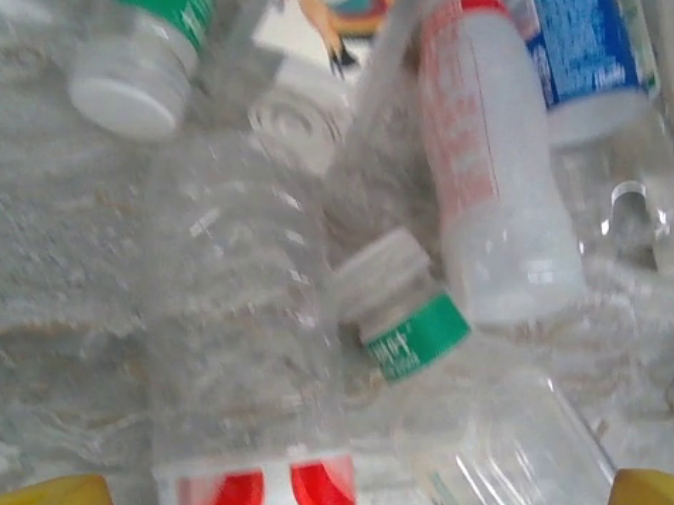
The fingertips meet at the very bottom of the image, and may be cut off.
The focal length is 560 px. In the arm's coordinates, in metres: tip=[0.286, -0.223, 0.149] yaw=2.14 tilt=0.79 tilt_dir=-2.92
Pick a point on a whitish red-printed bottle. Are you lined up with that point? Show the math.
Whitish red-printed bottle: at (484, 195)
Going straight down, the gripper lands at: (277, 484)
Offset right in the picture ≈ 0.078 m
Offset up in the picture ≈ 0.104 m
Picture right, in the arm's axes = (cos(yaw), sin(yaw)) = (cos(2.14), sin(2.14)) = (-0.539, 0.842)
Picture up, in the arm's axes = (-sin(yaw), cos(yaw)) = (-0.842, -0.539)
Move = offset right × picture right + offset up × picture up = 0.078 × (-0.539, 0.842) + 0.104 × (-0.842, -0.539) = (-0.130, 0.010) m
Goal = tip + move = (0.286, -0.223) + (-0.130, 0.010) = (0.156, -0.213) m
Distance to move = √((-0.130)² + 0.010²) = 0.130 m
Lined up (within 0.02 m)? 0.130 ≥ 0.02, so no
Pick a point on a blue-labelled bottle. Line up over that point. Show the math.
Blue-labelled bottle: at (584, 33)
Going straight down, the gripper lands at: (277, 484)
Offset right in the picture ≈ 0.133 m
Offset up in the picture ≈ 0.191 m
Picture right, in the arm's axes = (cos(yaw), sin(yaw)) = (cos(2.14), sin(2.14)) = (-0.539, 0.842)
Picture up, in the arm's axes = (-sin(yaw), cos(yaw)) = (-0.842, -0.539)
Move = offset right × picture right + offset up × picture up = 0.133 × (-0.539, 0.842) + 0.191 × (-0.842, -0.539) = (-0.233, 0.009) m
Goal = tip + move = (0.286, -0.223) + (-0.233, 0.009) = (0.053, -0.214) m
Distance to move = √((-0.233)² + 0.009²) = 0.233 m
Already lined up (within 0.02 m)? 0.233 ≥ 0.02, so no
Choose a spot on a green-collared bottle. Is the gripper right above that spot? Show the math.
Green-collared bottle: at (414, 323)
Going straight down, the gripper lands at: (277, 484)
Offset right in the picture ≈ 0.051 m
Offset up in the picture ≈ 0.054 m
Picture right, in the arm's axes = (cos(yaw), sin(yaw)) = (cos(2.14), sin(2.14)) = (-0.539, 0.842)
Picture up, in the arm's axes = (-sin(yaw), cos(yaw)) = (-0.842, -0.539)
Move = offset right × picture right + offset up × picture up = 0.051 × (-0.539, 0.842) + 0.054 × (-0.842, -0.539) = (-0.073, 0.014) m
Goal = tip + move = (0.286, -0.223) + (-0.073, 0.014) = (0.213, -0.209) m
Distance to move = √((-0.073)² + 0.014²) = 0.074 m
Lined up (within 0.02 m)? 0.074 ≥ 0.02, so no
